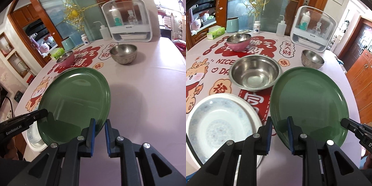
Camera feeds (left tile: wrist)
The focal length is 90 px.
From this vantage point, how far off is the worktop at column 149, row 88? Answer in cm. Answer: roughly 21.2 centimeters
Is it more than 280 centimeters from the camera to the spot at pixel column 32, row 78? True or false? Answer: false
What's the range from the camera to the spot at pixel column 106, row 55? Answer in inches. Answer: roughly 16.3 inches
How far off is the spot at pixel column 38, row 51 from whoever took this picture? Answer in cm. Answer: roughly 126.0 centimeters
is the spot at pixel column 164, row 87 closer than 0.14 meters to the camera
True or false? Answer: false
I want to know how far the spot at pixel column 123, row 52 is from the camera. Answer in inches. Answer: roughly 12.6 inches
